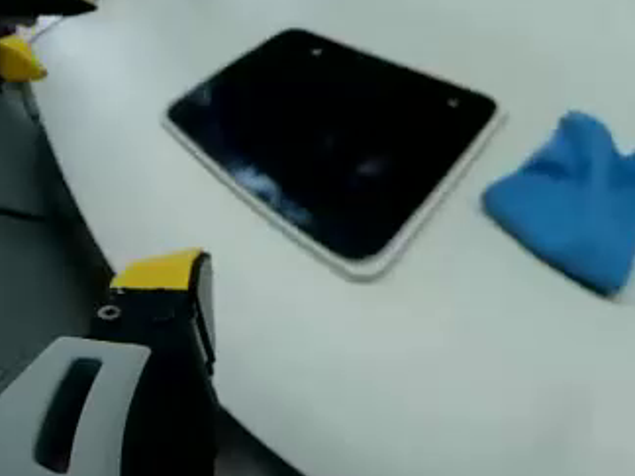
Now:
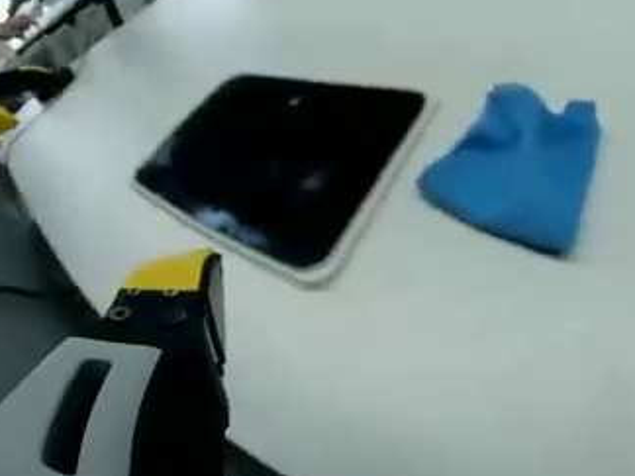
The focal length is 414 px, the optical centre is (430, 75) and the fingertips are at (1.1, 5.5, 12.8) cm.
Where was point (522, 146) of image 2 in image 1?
[589, 181]
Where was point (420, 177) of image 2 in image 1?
[485, 191]
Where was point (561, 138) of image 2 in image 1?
[626, 181]
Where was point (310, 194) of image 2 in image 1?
[365, 181]
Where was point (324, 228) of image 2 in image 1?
[378, 222]
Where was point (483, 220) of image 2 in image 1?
[542, 248]
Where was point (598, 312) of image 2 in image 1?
[630, 356]
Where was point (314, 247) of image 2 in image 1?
[365, 240]
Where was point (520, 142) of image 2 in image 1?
[588, 176]
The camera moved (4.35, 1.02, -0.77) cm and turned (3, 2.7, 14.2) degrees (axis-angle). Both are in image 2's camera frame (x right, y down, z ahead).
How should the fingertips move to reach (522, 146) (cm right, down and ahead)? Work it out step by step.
In image 1: (589, 181)
Lens distortion: too large to triangulate
Depth: about 23.0 cm
Right of the camera: about 5.2 cm
Down from the camera: about 4.1 cm
From the fingertips = (right, down, depth) - fingertips = (5.2, 4.1, 23.0) - (1.1, 5.5, 12.8) = (4.1, -1.4, 10.2) cm
Between the fingers? no
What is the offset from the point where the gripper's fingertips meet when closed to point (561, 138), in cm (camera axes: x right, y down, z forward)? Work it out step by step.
In image 1: (626, 181)
Lens distortion: too large to triangulate
Depth: about 22.9 cm
Right of the camera: about 7.6 cm
Down from the camera: about 3.6 cm
From the fingertips = (right, down, depth) - fingertips = (7.6, 3.6, 22.9) - (1.1, 5.5, 12.8) = (6.5, -1.9, 10.1) cm
Between the fingers? no
